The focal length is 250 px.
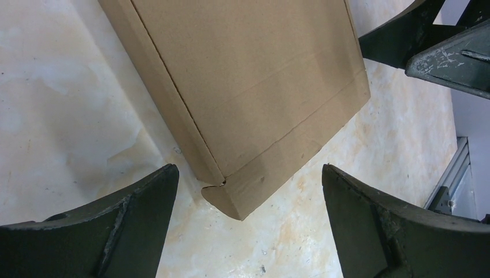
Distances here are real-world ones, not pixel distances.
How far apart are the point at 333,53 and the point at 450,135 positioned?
49.7 cm

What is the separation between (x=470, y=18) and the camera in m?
0.24

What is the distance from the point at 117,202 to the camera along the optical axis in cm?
8.9

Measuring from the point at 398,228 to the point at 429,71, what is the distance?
0.496 feet

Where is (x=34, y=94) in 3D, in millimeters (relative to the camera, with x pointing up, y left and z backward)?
(22, 107, -122)

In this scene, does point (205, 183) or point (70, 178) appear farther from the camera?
point (205, 183)

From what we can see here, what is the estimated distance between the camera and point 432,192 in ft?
1.57

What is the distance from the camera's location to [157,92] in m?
0.14

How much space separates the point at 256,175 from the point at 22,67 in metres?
0.14

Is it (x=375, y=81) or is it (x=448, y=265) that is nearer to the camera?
(x=448, y=265)

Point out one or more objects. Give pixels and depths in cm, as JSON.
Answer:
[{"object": "box", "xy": [248, 81], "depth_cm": 16.3}]

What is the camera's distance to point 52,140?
0.13m

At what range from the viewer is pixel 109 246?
78 millimetres

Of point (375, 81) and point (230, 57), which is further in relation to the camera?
point (375, 81)

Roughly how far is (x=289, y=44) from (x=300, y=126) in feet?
0.20

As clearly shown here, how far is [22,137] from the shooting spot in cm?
12.0

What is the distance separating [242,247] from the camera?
20.0 cm

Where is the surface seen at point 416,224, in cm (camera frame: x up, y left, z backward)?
(-2.3, -4.5, -6.6)
